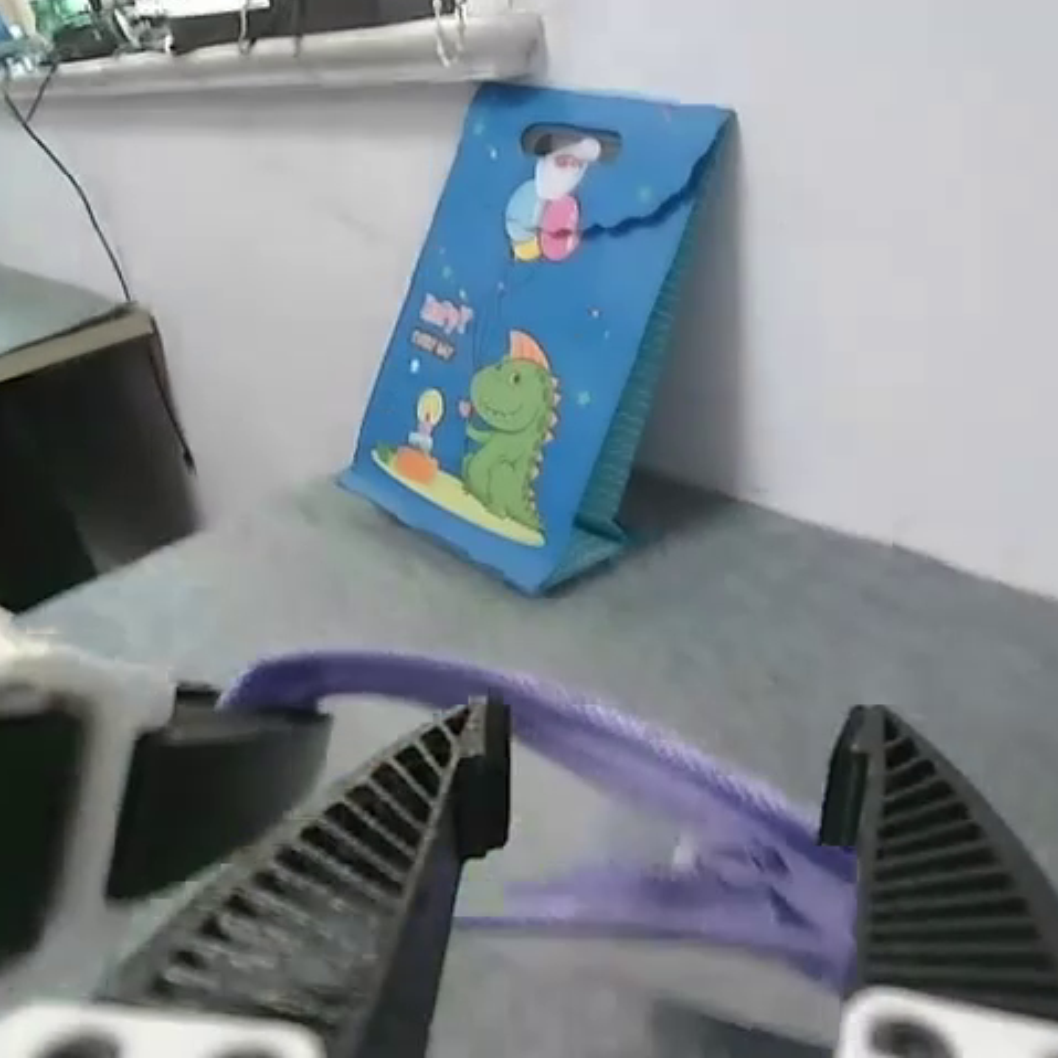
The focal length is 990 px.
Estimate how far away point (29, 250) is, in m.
1.45
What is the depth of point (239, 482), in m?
1.21
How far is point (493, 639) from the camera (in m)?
0.50
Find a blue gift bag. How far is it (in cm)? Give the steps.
Location: (533, 330)
Edge pixels: (468, 558), (596, 94)
Size in the image = √((596 - 468)² + (558 - 94)²) = 481 px
True size ≈ 27.0 cm
Depth = focal length × true size / size in the image = 990 × 27.0 / 481 = 55.6 cm
